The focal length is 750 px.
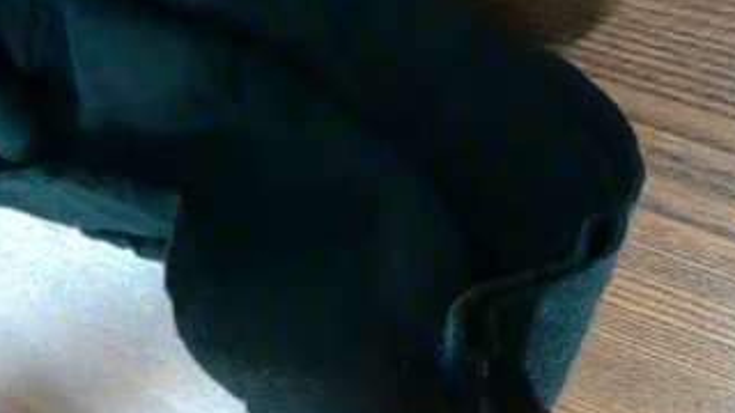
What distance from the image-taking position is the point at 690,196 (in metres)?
0.164

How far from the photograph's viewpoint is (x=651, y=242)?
0.175 m

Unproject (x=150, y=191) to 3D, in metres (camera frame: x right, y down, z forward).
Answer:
(-0.067, -0.005, 0.245)

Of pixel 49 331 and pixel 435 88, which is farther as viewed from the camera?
pixel 49 331

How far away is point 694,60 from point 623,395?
98 mm

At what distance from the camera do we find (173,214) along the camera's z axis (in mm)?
244

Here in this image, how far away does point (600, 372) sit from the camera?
0.201 metres

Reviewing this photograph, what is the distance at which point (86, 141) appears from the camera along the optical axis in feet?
0.843

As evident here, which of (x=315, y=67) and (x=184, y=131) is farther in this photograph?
(x=184, y=131)

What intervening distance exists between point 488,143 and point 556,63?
0.027 m

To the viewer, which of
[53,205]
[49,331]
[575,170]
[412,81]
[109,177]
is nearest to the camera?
[575,170]

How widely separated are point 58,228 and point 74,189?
0.084 m

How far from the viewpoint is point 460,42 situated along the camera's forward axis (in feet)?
0.565

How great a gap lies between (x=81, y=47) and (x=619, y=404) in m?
0.192

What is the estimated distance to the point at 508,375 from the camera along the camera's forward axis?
88mm

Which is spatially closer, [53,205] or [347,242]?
[347,242]

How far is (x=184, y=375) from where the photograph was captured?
335 millimetres

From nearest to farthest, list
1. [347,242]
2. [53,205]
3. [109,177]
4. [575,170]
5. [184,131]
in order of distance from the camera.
[575,170] < [347,242] < [184,131] < [109,177] < [53,205]

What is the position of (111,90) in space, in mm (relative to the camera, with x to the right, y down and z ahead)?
(-77, -35, 240)

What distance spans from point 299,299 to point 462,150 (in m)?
0.065

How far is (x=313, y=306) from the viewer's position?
211 millimetres

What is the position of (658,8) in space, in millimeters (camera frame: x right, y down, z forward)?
(61, -42, 150)

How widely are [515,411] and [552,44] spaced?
0.361 ft
